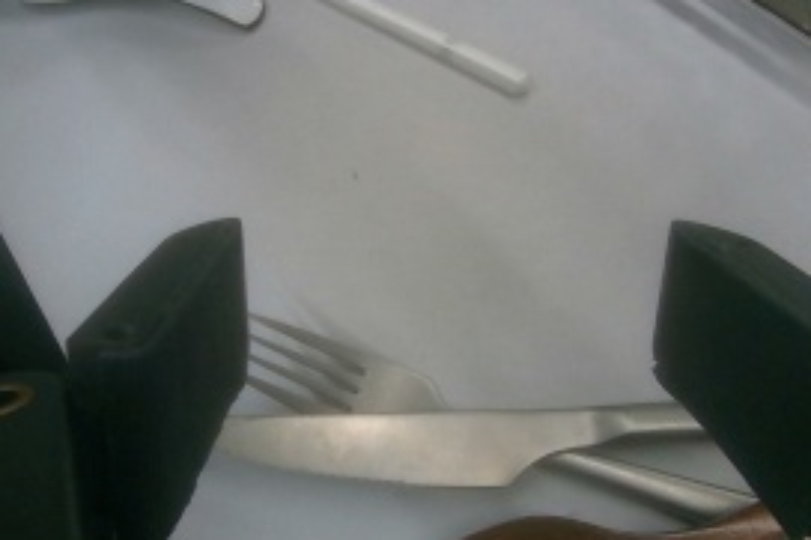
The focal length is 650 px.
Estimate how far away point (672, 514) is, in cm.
16.8
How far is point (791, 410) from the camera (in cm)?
7.4
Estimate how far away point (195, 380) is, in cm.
7.7
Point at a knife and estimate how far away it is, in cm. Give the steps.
Pixel: (466, 449)
Opposite edges: (458, 413), (460, 485)
Span in pixels = √((460 − 458)² + (485 − 413)²) = 72 px
True span ≈ 1.8 cm
Distance from the camera = focal length × true span ÷ span in pixels = 650 × 1.8 ÷ 72 = 16.2 cm
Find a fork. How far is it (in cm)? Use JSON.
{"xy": [347, 383], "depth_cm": 18.9}
